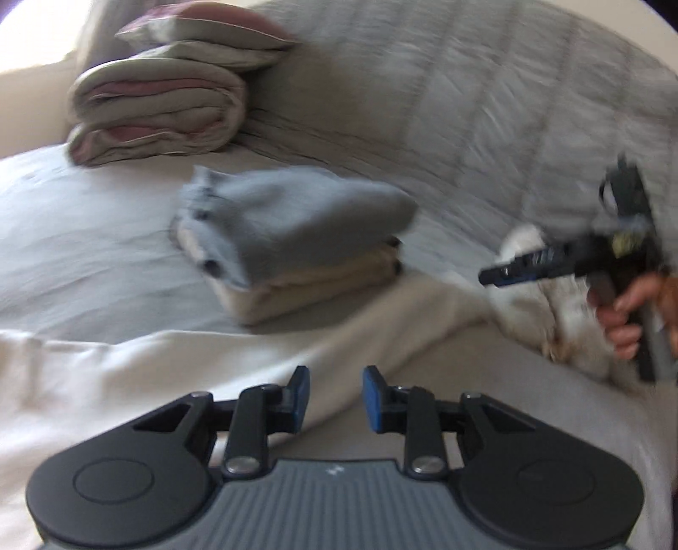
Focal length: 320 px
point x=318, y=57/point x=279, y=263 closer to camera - Point x=279, y=263.
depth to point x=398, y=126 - 59.4 centimetres.
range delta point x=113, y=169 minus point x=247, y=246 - 32.3 centimetres.
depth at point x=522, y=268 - 24.3 centimetres.
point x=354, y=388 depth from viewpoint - 20.1 centimetres.
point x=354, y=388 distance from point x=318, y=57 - 87.3 centimetres.
